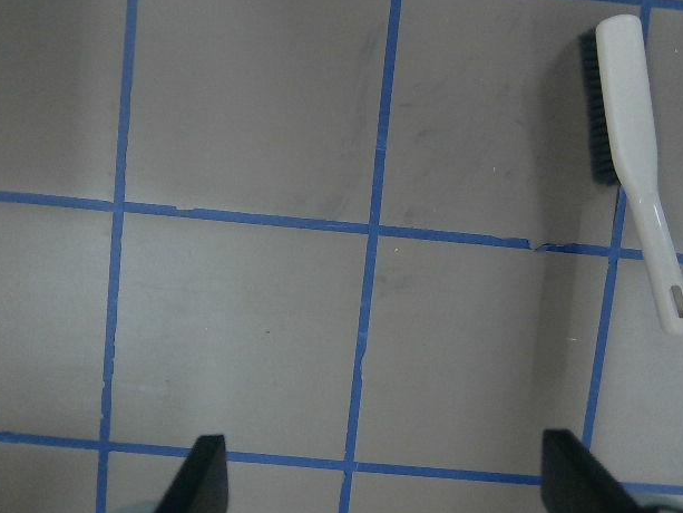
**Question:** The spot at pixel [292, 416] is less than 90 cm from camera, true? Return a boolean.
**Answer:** true

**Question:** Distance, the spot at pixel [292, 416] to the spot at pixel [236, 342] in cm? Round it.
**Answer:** 9 cm

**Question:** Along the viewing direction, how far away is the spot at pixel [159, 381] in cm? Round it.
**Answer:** 51 cm

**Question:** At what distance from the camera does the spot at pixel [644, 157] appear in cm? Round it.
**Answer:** 44 cm

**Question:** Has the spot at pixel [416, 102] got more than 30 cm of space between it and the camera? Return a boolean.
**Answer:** true

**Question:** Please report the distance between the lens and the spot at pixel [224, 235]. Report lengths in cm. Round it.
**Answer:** 50 cm

